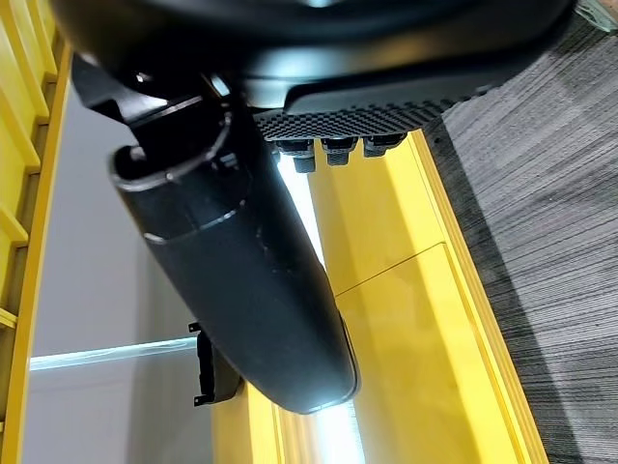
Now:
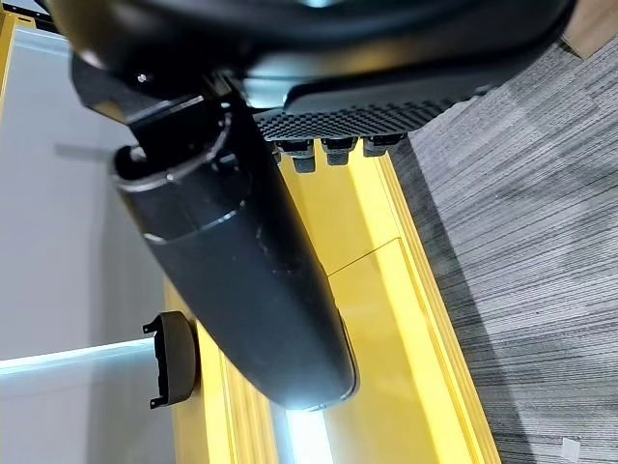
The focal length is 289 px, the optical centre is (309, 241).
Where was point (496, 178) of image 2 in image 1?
[550, 180]
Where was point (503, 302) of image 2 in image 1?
[558, 312]
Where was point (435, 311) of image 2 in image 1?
[484, 321]
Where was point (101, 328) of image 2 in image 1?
[147, 326]
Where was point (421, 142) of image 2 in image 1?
[465, 143]
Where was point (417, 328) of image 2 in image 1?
[464, 338]
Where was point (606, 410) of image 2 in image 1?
out of view
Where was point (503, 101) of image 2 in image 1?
[557, 99]
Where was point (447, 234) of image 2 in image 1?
[494, 239]
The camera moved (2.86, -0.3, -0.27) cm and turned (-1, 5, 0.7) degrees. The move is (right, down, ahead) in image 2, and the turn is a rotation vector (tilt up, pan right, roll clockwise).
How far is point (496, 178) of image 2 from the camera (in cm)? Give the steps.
In image 1: (550, 180)
Lens distortion: small
Corrected for the turn = (550, 180) rotated by (1, -5, -0.7) degrees = (510, 176)
Disparity in x = 510 - 496 = 14 px
Pixels from centre = 510 - 309 = 201 px
Depth = (focal length * move right - pixels from centre * move ahead) / disparity = (289 * 2.86 - 201 * (-0.27)) / 14 = (826.54 - (-54.27)) / 14 = 880.81 / 14 = 62.9 cm
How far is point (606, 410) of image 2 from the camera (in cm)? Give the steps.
In image 1: out of view, so can't triangulate
Depth ~ 47.7 cm
